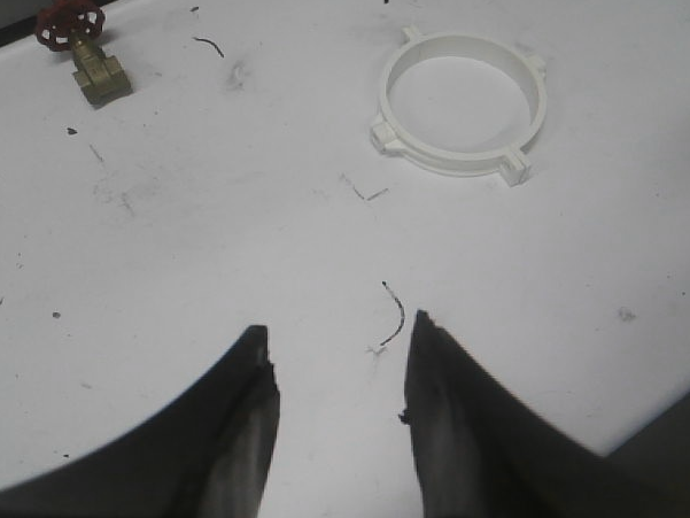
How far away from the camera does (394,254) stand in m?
0.369

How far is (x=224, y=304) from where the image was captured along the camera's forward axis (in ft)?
1.167

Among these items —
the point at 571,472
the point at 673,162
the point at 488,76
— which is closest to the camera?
the point at 571,472

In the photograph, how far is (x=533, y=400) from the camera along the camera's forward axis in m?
0.328

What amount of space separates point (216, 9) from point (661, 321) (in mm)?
406

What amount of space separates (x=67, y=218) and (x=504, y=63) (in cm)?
33.9

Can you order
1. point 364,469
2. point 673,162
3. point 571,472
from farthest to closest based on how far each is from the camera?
1. point 673,162
2. point 364,469
3. point 571,472

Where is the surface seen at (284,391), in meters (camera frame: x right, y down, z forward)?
(-0.035, 0.077, 0.332)

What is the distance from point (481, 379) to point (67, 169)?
38.5 centimetres

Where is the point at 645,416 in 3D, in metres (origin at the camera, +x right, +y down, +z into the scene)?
(0.169, 0.088, 0.323)

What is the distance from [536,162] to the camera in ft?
1.303

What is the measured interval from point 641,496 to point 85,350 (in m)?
0.339

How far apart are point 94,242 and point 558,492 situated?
1.201 ft

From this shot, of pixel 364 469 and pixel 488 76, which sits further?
pixel 488 76

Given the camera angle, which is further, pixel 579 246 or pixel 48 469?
pixel 579 246

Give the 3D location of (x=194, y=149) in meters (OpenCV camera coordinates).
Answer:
(-0.109, -0.079, 0.407)

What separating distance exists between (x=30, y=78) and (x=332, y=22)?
24.1 centimetres

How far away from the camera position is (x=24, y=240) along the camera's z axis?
1.239 feet

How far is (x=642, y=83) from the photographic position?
1.398 ft

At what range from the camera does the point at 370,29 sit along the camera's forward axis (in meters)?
0.455

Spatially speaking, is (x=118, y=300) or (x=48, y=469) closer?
(x=48, y=469)

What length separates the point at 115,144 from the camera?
41.0cm

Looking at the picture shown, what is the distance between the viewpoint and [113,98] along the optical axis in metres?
0.428
